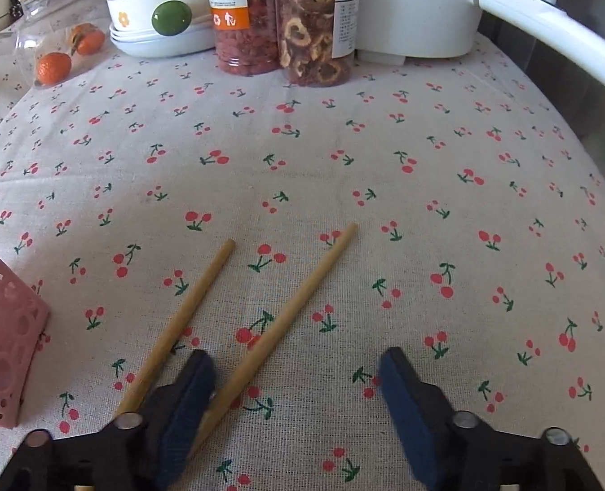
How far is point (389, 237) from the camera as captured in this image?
153 millimetres

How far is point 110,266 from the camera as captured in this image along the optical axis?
142 millimetres

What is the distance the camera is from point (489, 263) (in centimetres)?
14.5

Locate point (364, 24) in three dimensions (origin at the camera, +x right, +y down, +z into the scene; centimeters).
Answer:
(4.9, -17.7, 22.0)

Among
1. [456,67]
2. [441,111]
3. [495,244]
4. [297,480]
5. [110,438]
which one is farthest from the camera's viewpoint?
[456,67]

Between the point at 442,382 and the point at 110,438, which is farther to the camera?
the point at 442,382

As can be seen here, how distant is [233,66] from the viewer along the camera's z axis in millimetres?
238

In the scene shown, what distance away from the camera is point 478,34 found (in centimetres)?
34.5

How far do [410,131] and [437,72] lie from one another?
11.4 centimetres

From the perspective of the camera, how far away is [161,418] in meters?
0.074

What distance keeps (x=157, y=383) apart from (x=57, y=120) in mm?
254

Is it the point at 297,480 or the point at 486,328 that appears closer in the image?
the point at 297,480

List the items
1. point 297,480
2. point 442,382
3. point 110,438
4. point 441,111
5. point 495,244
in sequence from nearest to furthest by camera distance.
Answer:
point 110,438, point 297,480, point 442,382, point 495,244, point 441,111

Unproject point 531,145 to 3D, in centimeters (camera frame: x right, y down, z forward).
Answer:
(17.7, -8.1, 20.5)

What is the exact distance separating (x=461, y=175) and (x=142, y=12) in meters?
0.286

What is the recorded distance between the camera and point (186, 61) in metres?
0.262

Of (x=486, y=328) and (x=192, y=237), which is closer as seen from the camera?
(x=486, y=328)

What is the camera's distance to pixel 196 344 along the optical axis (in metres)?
0.122

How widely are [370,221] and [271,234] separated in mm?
48

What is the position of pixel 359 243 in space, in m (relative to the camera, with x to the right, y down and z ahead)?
(0.026, -0.001, 0.151)

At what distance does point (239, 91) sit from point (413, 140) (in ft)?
0.427

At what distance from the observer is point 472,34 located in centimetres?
24.1

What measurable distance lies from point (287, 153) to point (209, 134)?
2.13 inches
